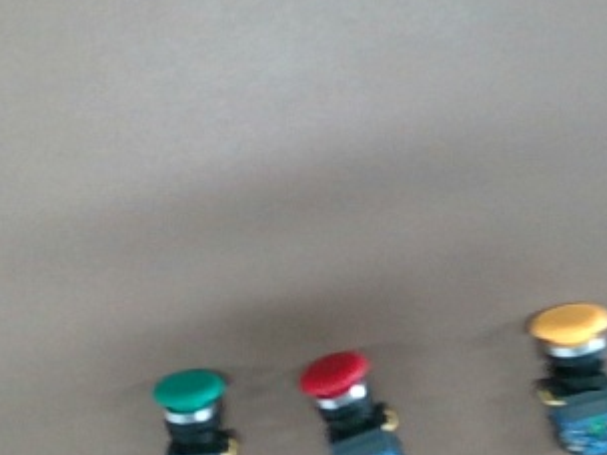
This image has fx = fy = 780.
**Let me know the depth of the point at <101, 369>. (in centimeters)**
43.6 cm

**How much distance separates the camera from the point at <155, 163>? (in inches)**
16.5 in

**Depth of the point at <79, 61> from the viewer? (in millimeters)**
409 mm

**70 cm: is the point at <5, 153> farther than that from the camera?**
nope

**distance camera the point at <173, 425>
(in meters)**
0.416 m

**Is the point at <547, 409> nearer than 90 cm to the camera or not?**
yep

